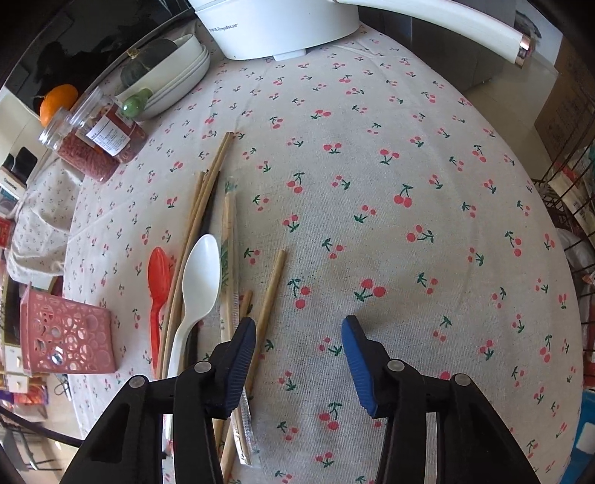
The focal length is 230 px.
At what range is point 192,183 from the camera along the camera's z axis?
0.193m

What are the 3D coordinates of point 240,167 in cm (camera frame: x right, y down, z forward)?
(-4.7, -6.2, 18.3)

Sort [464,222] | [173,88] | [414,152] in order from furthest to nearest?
[173,88] > [414,152] > [464,222]

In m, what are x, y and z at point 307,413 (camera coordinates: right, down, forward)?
(0.006, 0.098, 0.107)

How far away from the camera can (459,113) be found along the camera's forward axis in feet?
0.497

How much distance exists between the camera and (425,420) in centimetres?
4.5

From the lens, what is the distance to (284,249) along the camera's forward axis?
0.147 m

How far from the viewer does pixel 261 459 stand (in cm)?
9.9

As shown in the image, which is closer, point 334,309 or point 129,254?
point 334,309

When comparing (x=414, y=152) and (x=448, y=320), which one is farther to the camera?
(x=414, y=152)

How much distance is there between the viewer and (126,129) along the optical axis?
217 millimetres

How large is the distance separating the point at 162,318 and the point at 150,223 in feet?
0.311

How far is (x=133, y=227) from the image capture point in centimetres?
19.9

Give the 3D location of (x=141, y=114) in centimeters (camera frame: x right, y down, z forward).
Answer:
(-21.9, -18.7, 23.7)

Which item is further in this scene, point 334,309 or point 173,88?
point 173,88

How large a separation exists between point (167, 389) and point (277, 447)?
0.293 ft

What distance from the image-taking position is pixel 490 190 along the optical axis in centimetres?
12.3

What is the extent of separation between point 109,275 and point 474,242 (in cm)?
32.7

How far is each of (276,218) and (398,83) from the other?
188 millimetres

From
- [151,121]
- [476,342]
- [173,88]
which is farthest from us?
[151,121]

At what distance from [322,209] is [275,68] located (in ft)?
0.721

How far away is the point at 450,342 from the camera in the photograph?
10.1cm

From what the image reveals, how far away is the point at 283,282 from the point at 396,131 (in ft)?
0.475
